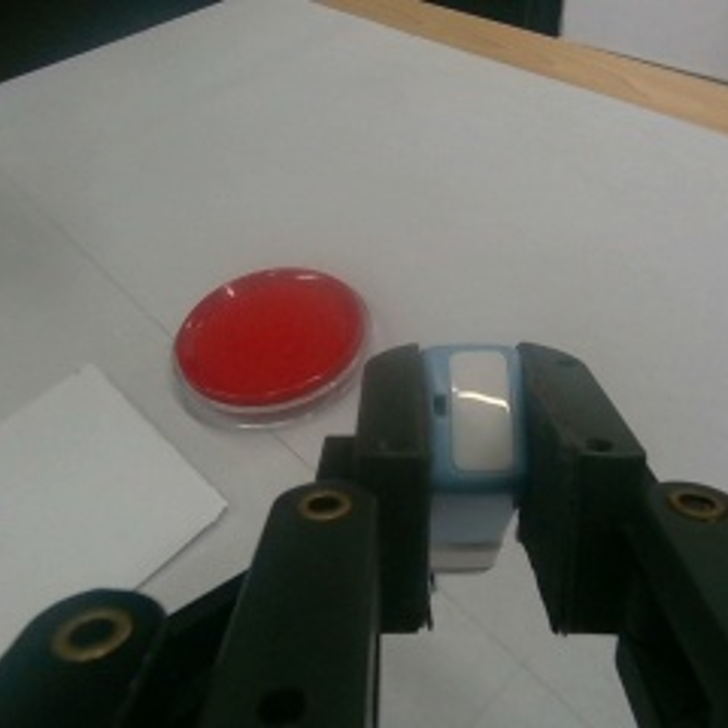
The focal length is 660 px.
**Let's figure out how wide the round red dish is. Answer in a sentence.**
A grasp on the round red dish requires a jaw opening of about 7.6 centimeters.

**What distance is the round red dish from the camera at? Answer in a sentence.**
The round red dish has a depth from the camera of 26.5 centimeters.

